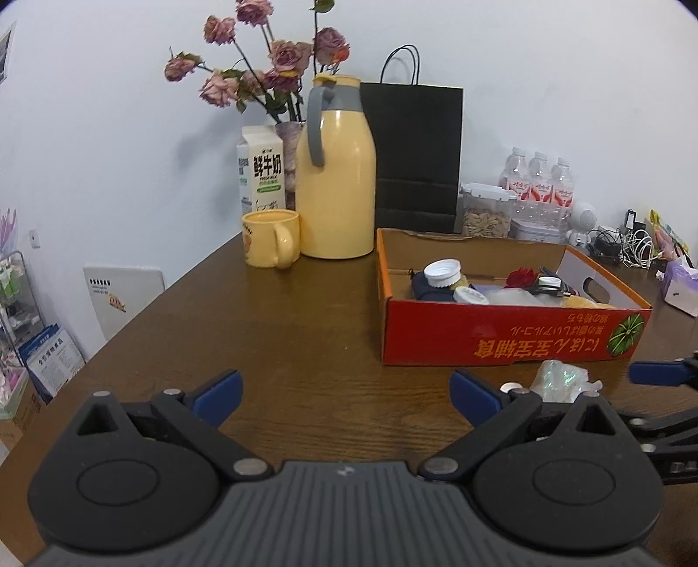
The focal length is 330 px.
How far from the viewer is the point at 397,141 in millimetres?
588

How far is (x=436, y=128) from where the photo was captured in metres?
0.559

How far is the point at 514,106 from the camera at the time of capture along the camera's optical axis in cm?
60.0

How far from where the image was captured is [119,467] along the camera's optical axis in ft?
0.159

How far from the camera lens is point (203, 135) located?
2.347ft

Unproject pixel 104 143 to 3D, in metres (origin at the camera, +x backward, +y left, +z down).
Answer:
(-0.733, 0.762, -0.467)

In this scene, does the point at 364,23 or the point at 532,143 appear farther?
the point at 532,143

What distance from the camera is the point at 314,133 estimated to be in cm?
43.1

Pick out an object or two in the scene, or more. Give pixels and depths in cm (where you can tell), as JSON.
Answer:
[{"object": "iridescent crinkly bag", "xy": [562, 384], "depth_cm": 18.6}, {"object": "black paper bag", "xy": [413, 152], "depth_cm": 59.0}, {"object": "tissue pack", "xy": [681, 291]}, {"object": "yellow thermos", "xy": [336, 182], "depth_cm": 49.4}, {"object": "red cardboard box", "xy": [511, 336], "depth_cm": 27.2}, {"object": "yellow mug", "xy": [271, 237], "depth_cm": 48.2}]

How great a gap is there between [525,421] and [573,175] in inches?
33.20

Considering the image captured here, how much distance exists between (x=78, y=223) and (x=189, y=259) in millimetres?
534

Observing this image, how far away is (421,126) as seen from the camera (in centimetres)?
56.5

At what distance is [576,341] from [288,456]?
29.4cm

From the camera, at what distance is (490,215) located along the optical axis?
0.598 meters

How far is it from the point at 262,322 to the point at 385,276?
155 mm

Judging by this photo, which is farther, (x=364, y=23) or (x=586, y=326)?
(x=364, y=23)

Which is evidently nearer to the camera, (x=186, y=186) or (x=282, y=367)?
(x=282, y=367)

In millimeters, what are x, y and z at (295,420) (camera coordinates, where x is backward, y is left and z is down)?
(-236, 40, 99)
